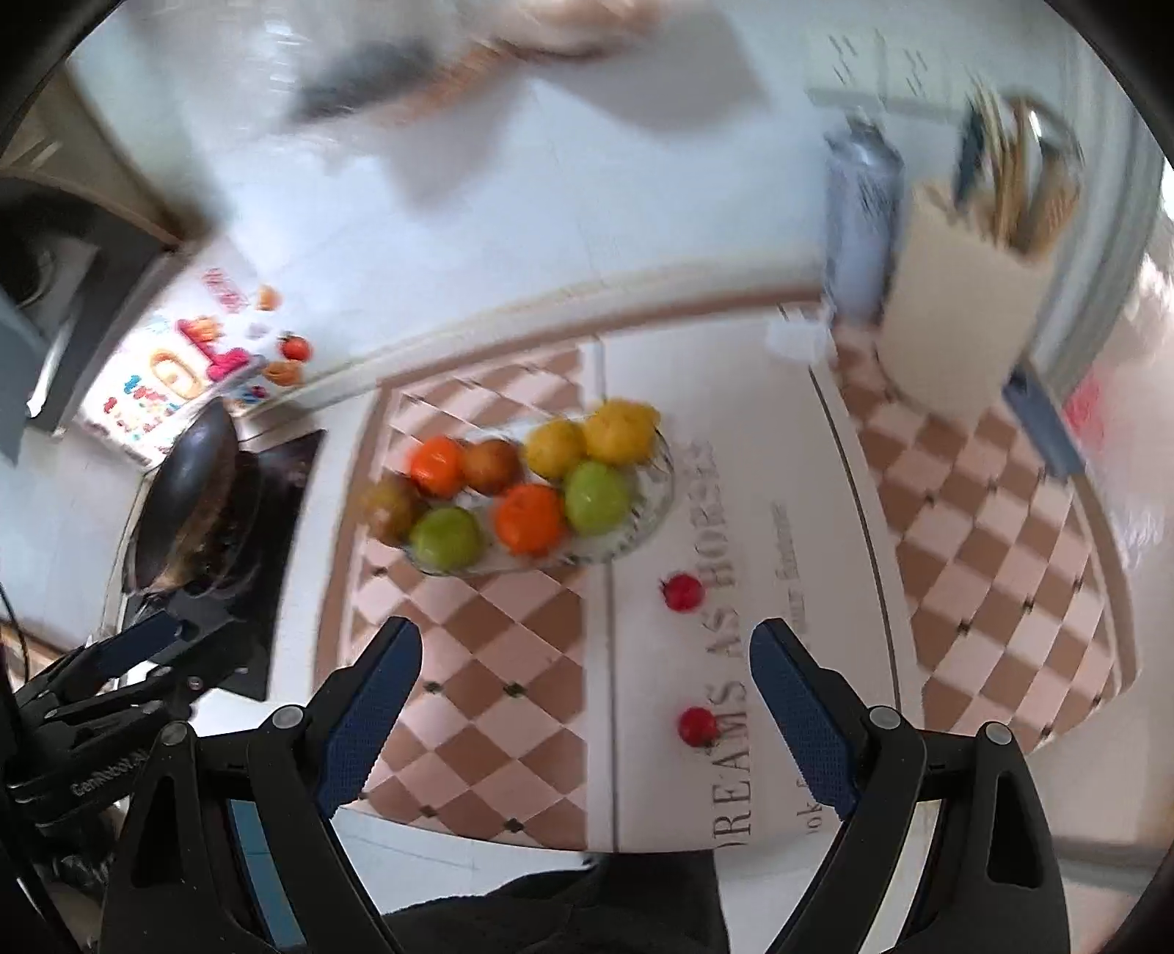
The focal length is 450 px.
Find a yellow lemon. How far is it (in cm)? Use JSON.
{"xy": [552, 445], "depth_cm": 39.2}
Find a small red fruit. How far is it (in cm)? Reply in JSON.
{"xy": [698, 730], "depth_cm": 28.3}
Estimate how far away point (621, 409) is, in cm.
37.0
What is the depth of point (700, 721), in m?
0.287
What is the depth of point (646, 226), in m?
0.432
